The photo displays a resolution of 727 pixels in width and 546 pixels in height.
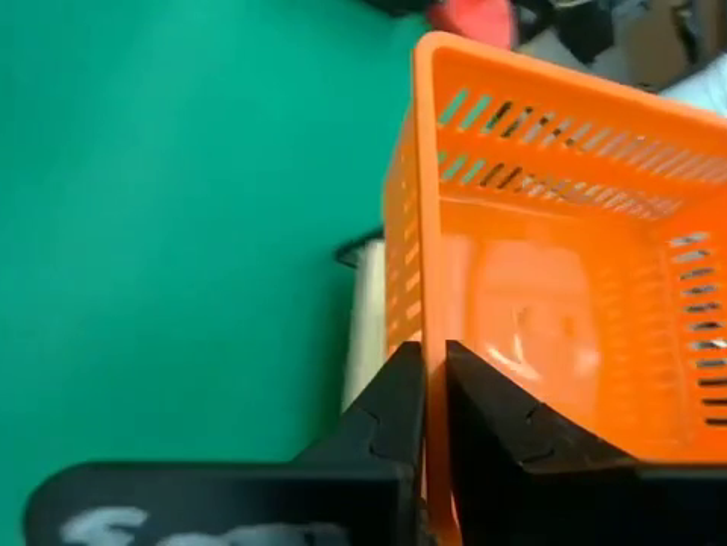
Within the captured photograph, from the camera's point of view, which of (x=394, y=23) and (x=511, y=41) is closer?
(x=394, y=23)

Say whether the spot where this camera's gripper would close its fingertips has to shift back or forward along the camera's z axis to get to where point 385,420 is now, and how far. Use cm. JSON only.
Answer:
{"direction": "back", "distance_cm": 4.0}

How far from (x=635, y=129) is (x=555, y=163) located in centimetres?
2.8

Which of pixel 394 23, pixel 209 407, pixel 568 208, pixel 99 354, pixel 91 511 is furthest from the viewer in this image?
pixel 394 23

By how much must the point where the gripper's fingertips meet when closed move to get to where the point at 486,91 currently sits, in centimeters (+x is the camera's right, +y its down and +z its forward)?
(2.4, -7.4, 3.9)

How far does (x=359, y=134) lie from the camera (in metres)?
0.430

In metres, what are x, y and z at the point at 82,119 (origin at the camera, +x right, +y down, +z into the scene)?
(-0.166, -0.091, 0.294)

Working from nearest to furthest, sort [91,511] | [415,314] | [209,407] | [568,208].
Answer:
1. [91,511]
2. [415,314]
3. [568,208]
4. [209,407]

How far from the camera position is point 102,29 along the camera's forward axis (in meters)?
0.313

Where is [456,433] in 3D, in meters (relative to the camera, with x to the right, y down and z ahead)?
(0.016, 0.028, 0.085)

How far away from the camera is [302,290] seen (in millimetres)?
359

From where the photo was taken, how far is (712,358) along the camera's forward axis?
0.188 meters

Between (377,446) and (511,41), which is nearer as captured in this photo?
(377,446)

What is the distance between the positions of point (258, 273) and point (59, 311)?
0.119m

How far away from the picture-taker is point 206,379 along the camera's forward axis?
30.2cm

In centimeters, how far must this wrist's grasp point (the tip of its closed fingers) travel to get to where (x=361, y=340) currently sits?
21.8

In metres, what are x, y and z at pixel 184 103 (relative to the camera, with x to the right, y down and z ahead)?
(-0.121, -0.114, 0.336)

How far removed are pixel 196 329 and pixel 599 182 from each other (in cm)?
23.8

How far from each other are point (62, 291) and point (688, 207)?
0.307 metres

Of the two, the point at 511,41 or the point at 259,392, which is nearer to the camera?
the point at 259,392

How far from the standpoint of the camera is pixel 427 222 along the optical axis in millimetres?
111

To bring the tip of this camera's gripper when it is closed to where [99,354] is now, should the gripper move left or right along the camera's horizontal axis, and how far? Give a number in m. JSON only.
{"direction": "left", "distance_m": 0.158}

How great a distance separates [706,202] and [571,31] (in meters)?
2.907

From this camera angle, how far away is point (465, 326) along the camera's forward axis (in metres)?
0.174

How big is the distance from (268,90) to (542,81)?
281mm

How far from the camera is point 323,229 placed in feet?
1.259

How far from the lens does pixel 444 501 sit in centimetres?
8.9
